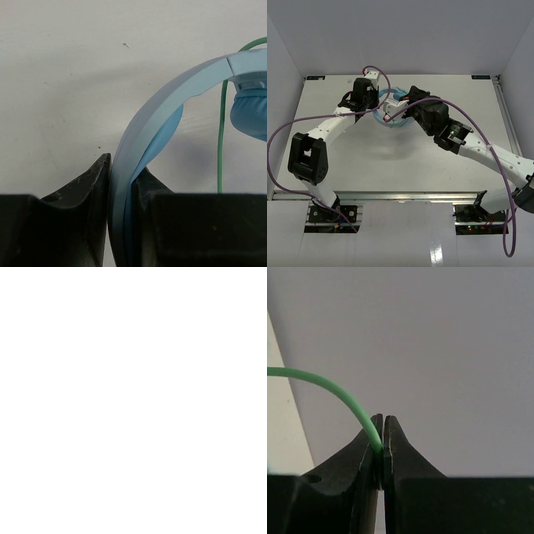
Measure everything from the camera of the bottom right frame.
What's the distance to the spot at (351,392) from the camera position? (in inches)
26.1
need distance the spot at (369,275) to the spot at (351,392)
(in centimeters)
24.3
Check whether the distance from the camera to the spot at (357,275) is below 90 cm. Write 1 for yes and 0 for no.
1
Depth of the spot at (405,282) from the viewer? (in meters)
0.543
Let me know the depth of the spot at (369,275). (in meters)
0.550
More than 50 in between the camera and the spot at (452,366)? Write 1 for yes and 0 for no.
0
